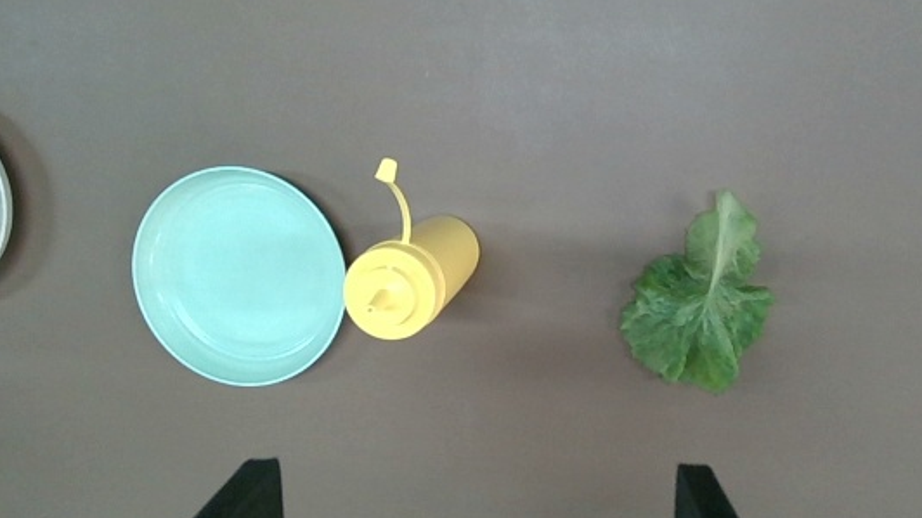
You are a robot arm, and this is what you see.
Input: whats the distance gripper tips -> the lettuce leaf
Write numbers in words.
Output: forty-two centimetres
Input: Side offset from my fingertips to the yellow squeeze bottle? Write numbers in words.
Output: seven centimetres to the left
